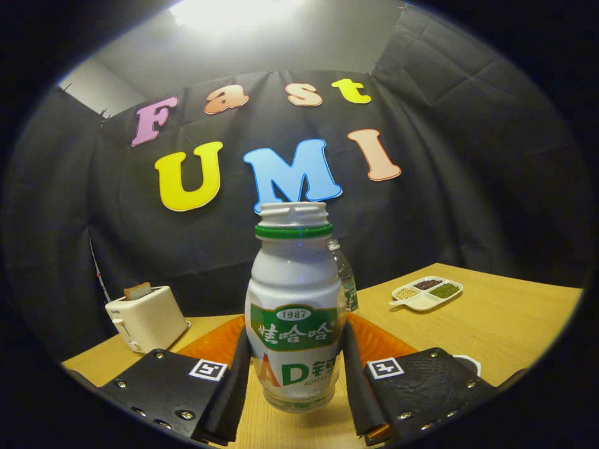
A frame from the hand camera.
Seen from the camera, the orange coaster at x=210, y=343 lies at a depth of 8.5cm.
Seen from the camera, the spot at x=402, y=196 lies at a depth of 81.8cm.
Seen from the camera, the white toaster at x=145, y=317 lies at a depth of 29.7cm.
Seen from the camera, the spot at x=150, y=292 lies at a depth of 41.0cm.
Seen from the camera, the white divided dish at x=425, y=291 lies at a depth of 37.2cm.
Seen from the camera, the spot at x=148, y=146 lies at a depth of 69.5cm.
